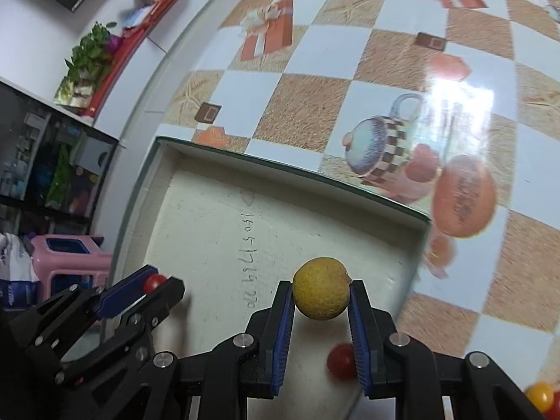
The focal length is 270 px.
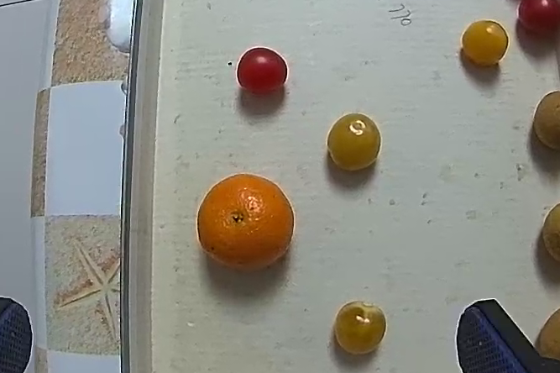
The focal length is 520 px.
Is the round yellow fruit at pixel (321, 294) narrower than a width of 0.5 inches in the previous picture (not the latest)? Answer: No
